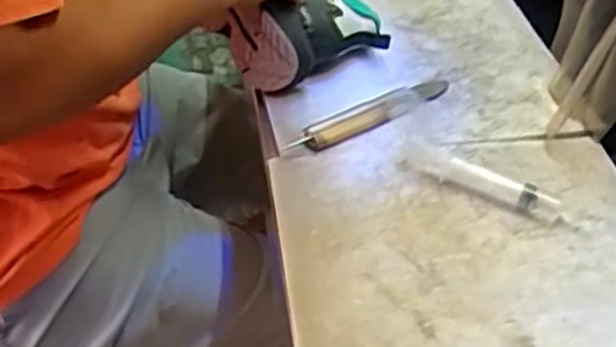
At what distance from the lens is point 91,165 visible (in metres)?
0.764

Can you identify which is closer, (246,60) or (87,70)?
(87,70)

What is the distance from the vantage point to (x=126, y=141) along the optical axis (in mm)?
823

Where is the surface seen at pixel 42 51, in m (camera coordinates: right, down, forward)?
(-0.174, -0.080, 0.503)

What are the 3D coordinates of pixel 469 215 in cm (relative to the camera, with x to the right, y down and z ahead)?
(13.1, 3.4, 63.1)

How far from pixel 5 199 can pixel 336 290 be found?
33.8 centimetres

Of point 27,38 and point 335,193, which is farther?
point 335,193

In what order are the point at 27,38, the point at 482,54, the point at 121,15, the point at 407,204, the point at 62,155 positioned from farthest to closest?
the point at 482,54, the point at 62,155, the point at 407,204, the point at 121,15, the point at 27,38

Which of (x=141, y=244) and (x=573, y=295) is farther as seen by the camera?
(x=141, y=244)

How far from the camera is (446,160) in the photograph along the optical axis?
0.663 meters

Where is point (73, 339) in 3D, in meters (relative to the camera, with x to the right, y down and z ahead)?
(-0.232, 0.164, 0.762)

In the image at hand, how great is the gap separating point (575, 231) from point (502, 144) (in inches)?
4.63

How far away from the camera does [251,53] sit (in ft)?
2.427

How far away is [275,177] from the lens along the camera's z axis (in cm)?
66.6

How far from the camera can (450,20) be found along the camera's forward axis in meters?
0.883

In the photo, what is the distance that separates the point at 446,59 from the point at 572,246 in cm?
27.4

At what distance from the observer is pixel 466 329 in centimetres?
54.9

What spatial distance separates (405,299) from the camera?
56.6 cm

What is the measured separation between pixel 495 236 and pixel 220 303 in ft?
1.026

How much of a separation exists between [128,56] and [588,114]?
1.360 feet

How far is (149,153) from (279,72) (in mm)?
226

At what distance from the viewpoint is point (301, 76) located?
2.444 ft

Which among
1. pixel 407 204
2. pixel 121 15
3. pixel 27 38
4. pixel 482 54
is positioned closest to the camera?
pixel 27 38
